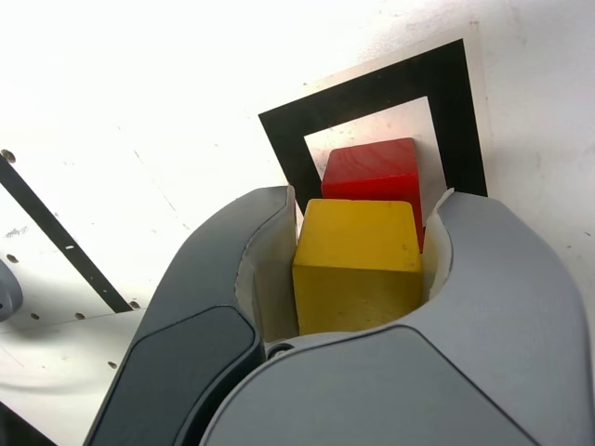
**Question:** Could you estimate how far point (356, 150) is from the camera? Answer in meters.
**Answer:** about 0.178 m

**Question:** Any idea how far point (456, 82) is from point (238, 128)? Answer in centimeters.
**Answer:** about 10.7 cm

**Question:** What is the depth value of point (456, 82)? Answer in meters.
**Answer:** about 0.159 m

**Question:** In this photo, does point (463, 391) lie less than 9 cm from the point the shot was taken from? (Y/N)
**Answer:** Y

